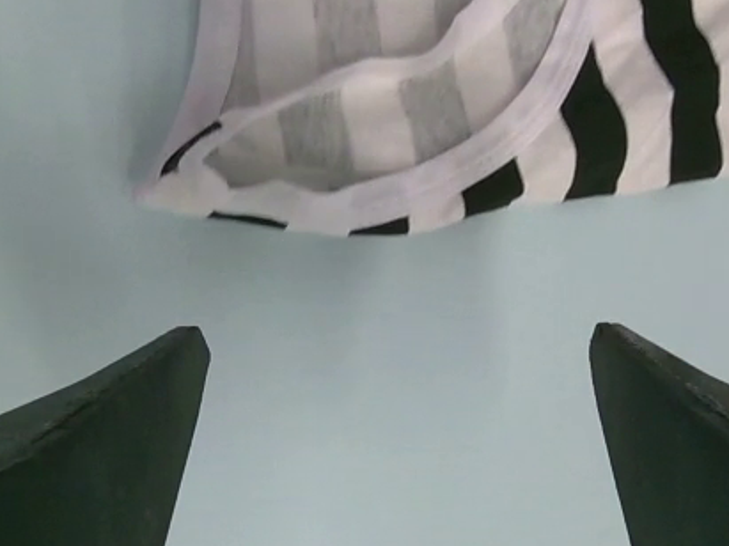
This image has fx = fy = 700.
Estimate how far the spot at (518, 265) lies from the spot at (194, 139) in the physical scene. about 11.4 cm
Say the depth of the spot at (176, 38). about 20.3 cm
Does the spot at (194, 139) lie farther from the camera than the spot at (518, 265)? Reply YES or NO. NO
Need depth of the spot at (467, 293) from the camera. about 23.0 cm
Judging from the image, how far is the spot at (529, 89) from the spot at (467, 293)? about 6.9 cm
